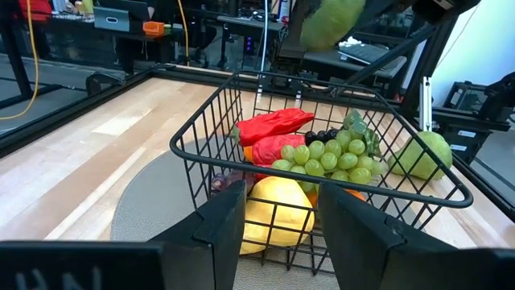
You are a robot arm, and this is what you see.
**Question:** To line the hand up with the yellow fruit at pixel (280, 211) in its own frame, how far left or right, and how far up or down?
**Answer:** 0.009 m right and 0.085 m down

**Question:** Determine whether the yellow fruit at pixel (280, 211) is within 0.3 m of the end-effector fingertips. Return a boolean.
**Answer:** true

